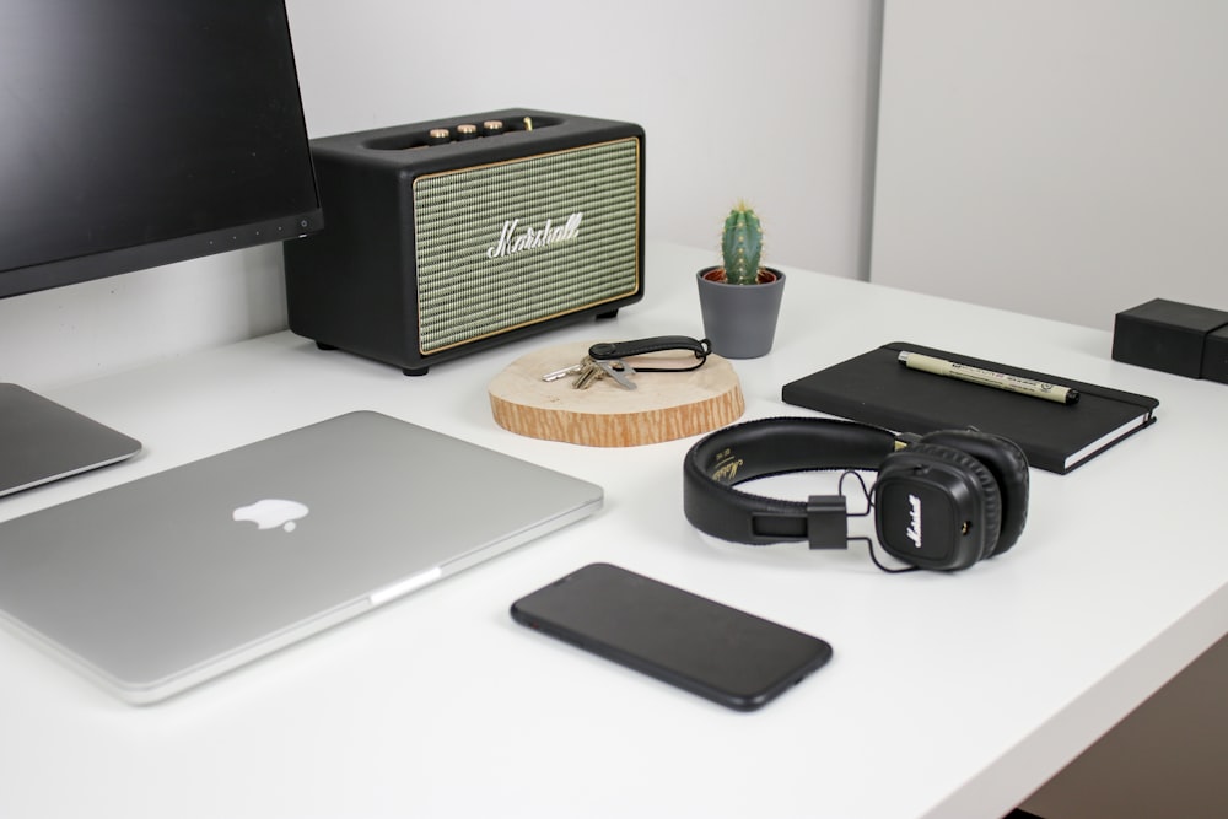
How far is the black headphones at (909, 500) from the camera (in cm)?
82.4
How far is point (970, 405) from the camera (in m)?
1.072
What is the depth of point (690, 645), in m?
0.755
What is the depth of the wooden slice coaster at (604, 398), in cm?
106.2
